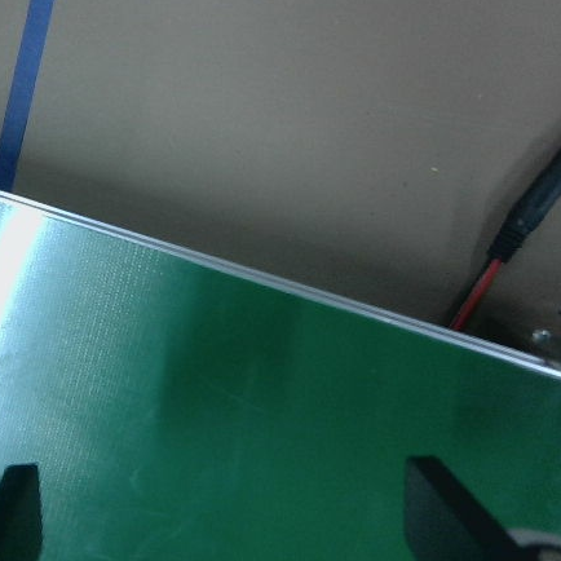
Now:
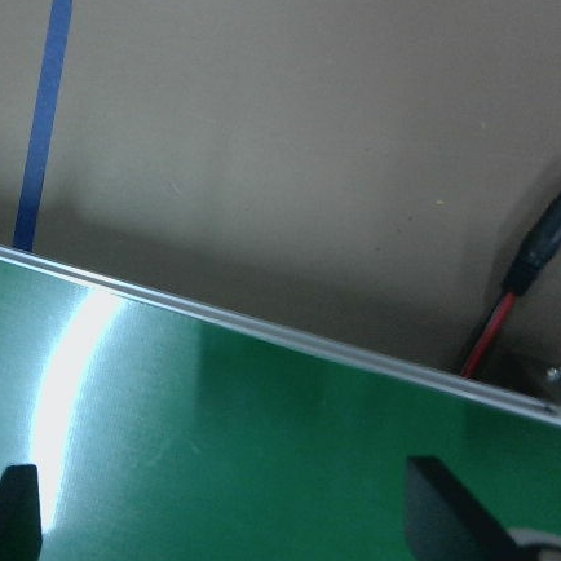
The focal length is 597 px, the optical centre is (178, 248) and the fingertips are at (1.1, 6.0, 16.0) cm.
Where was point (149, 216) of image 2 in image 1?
[137, 169]
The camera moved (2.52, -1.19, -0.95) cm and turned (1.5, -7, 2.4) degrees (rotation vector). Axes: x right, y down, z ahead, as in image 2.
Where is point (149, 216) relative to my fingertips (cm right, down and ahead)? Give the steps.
In image 1: (137, 169)
Lens distortion: small
Without the rotation = (137, 169) rotated by (-1.5, 7, -2.4) degrees = (207, 185)
Parallax in x = 207 − 149 = 58 px
Pixels from centre = 207 − 178 = 29 px
Depth = (focal length × move right − pixels from centre × move ahead) ÷ parallax = (597 × 2.52 − 29 × (-0.95)) ÷ 58 = (1504.44 − (-27.55)) ÷ 58 = 1531.99 ÷ 58 = 26.4 cm
Right of the camera = (x − centre x) × depth ÷ focal length = (149 − 178) × 26.4 ÷ 597 = -1.3 cm
Down from the camera = (y − centre y) × depth ÷ focal length = (216 − 248) × 26.4 ÷ 597 = -1.4 cm
Offset = (right, down, depth) − fingertips = (-1.3, -1.4, 26.4) − (1.1, 6.0, 16.0) = (-2.4, -7.4, 10.4) cm
Between the fingers? no
